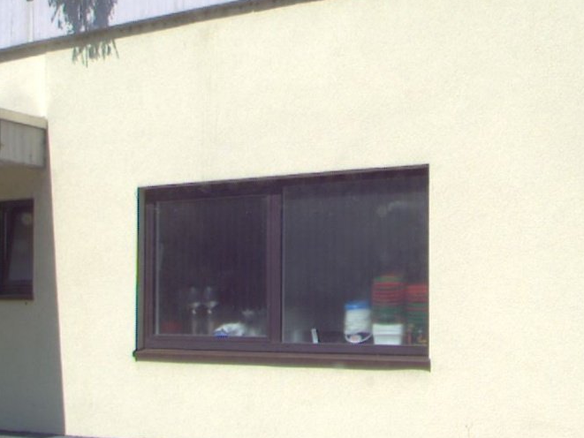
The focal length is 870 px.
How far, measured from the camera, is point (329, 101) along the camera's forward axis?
737 centimetres

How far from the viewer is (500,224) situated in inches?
260

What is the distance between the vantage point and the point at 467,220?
6.73 m

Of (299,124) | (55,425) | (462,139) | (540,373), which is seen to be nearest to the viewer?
(540,373)

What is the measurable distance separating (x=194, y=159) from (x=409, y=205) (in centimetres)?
209

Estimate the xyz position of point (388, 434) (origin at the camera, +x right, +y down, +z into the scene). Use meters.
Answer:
(0.78, 1.67, 6.88)

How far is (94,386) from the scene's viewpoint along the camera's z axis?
27.6 ft

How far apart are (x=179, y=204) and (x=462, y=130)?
2870mm

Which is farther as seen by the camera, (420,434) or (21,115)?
(21,115)

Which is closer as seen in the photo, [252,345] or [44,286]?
[252,345]

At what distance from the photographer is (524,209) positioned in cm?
652

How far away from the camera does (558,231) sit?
20.9 feet

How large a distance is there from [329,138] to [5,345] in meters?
4.19

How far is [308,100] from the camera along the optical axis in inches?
295

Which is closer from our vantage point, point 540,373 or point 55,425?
point 540,373

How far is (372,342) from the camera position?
720cm

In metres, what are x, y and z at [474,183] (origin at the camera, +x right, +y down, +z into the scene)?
(1.41, -0.26, 6.74)

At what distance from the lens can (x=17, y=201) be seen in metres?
9.25

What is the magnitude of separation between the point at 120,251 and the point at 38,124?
160cm

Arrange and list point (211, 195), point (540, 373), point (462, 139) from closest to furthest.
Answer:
point (540, 373), point (462, 139), point (211, 195)

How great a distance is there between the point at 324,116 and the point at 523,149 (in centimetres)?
171

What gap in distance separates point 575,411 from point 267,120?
3492mm

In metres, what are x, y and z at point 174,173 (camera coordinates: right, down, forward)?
(-1.09, -0.40, 8.15)
